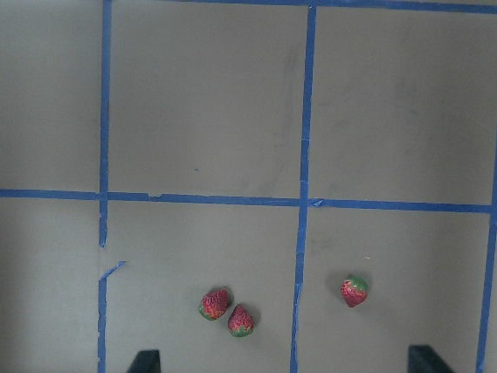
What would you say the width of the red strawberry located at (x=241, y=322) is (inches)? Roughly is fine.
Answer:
Approx. 1in
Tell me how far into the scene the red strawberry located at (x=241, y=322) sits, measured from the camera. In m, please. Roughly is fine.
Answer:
Approx. 0.48m
